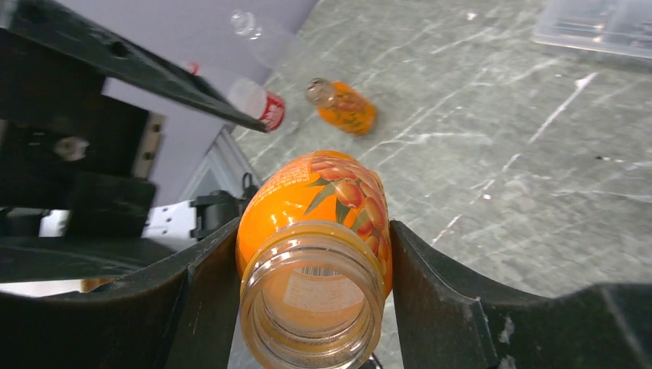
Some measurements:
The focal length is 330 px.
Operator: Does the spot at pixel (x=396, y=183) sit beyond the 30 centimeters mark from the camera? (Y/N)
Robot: Y
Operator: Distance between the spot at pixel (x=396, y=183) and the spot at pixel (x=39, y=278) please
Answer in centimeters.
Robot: approx 40.4 centimeters
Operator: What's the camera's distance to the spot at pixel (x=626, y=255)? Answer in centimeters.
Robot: About 31.9 centimeters from the camera.
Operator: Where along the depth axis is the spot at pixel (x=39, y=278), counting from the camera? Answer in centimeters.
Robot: 16.5 centimeters.
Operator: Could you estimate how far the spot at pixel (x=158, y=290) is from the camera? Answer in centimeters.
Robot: That's 7.0 centimeters.
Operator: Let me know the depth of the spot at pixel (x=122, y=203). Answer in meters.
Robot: About 0.211 meters.
